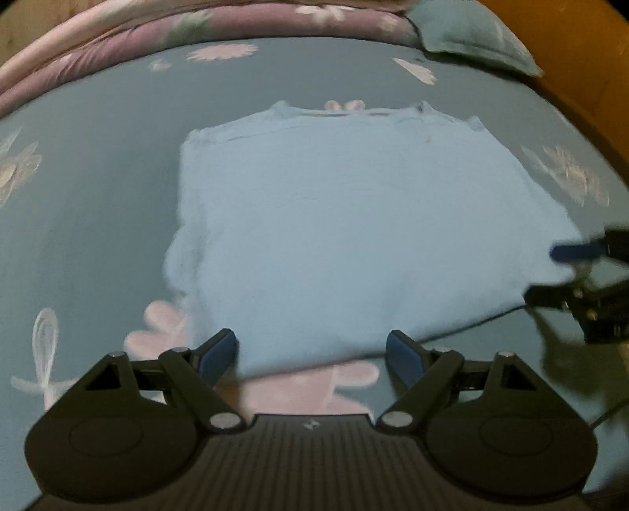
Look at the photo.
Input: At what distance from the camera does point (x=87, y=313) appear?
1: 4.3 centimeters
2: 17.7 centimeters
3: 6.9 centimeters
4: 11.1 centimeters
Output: 2
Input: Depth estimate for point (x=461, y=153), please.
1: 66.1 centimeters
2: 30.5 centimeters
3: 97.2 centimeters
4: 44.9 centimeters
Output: 2
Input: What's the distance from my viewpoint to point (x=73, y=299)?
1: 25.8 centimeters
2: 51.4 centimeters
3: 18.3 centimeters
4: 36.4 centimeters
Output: 3
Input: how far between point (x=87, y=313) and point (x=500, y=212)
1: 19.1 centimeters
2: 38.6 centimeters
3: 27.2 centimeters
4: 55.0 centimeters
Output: 2
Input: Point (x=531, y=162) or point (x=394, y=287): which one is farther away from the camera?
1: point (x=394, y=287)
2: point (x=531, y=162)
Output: 2
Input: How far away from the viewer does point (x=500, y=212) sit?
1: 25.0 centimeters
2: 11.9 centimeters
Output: 1
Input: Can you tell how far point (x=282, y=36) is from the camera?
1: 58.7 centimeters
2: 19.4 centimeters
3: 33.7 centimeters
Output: 1
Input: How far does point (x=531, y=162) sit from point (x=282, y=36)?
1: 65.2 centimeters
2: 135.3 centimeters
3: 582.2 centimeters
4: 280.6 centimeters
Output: 1
